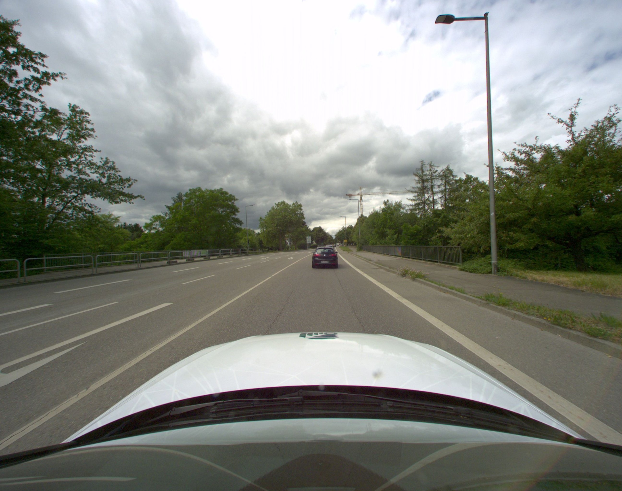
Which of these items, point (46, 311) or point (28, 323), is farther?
point (46, 311)

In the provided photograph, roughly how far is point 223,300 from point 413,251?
1459 centimetres

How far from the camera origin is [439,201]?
1593 inches

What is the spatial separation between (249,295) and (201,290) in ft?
6.74

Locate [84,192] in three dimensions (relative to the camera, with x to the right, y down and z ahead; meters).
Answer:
(-19.64, -4.31, 19.80)

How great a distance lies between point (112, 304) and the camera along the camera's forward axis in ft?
20.5

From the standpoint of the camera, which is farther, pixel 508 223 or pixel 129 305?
pixel 508 223

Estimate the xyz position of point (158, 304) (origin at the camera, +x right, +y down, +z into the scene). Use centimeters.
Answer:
(-423, 159, 625)

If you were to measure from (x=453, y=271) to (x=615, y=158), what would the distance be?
6.48 metres

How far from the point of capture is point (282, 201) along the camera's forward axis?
67995 mm

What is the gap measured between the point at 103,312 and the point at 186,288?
313cm

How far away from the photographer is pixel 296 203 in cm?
6847

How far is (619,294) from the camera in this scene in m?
5.69

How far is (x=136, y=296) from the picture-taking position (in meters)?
7.25

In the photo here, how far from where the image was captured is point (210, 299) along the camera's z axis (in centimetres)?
674

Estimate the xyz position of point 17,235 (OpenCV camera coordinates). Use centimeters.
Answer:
(-1945, -55, 1519)

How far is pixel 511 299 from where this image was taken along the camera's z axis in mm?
5307

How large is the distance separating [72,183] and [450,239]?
2895 centimetres

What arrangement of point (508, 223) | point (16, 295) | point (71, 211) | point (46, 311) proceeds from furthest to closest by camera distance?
point (71, 211) → point (508, 223) → point (16, 295) → point (46, 311)

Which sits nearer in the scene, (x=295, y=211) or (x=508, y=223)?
(x=508, y=223)

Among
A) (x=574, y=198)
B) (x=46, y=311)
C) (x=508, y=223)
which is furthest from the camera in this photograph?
(x=508, y=223)

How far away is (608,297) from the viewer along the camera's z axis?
553 centimetres

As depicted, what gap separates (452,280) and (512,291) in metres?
2.20
